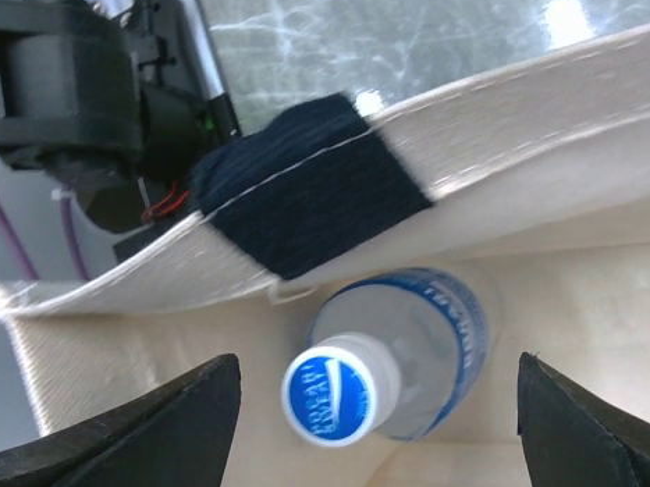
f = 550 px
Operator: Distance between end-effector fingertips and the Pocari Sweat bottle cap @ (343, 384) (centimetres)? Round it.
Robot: 1 centimetre.
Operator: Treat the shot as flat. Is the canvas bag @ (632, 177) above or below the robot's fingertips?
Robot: In the shot, the canvas bag @ (632, 177) is above the robot's fingertips.
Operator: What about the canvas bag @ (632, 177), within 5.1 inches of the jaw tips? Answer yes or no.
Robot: Yes.
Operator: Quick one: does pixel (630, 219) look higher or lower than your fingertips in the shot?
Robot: In the shot, pixel (630, 219) appears higher than the fingertips.
